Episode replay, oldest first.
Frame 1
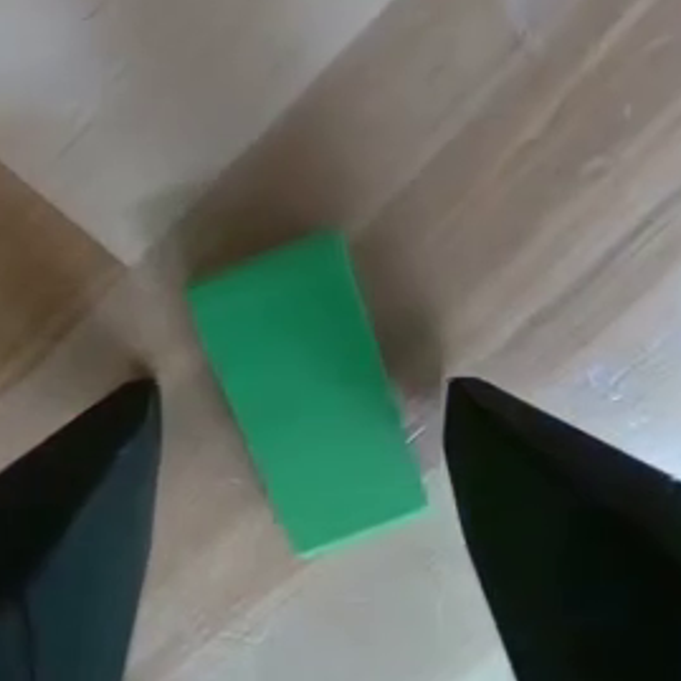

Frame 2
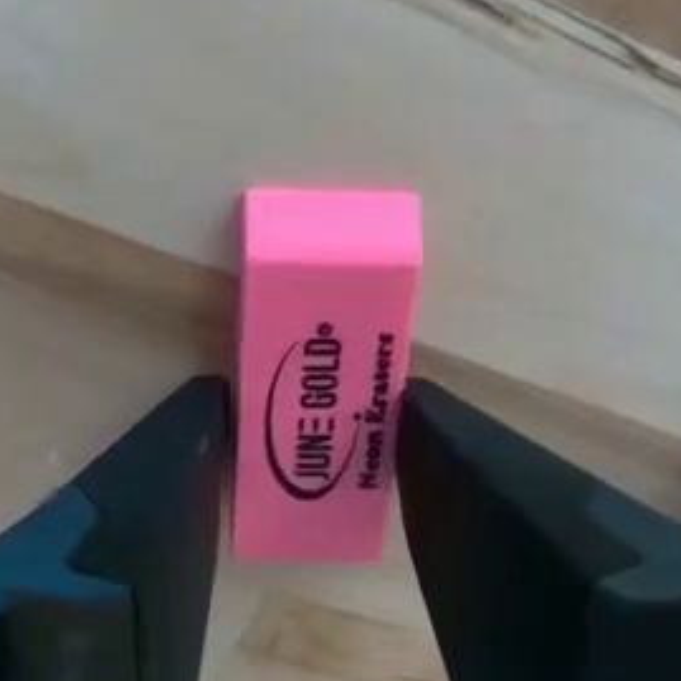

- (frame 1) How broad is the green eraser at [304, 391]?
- about 20 mm
